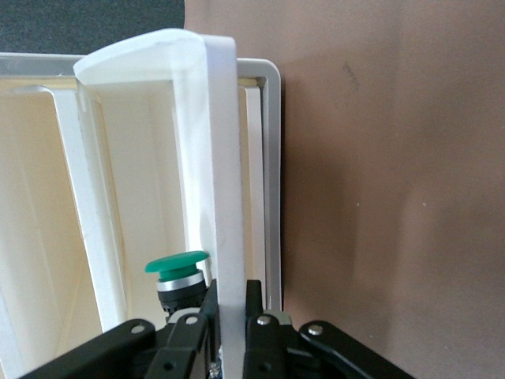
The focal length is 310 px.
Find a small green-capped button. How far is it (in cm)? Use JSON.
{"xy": [177, 266], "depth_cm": 16.5}
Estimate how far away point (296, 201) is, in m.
0.26
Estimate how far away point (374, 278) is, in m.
0.18
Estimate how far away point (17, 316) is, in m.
0.23
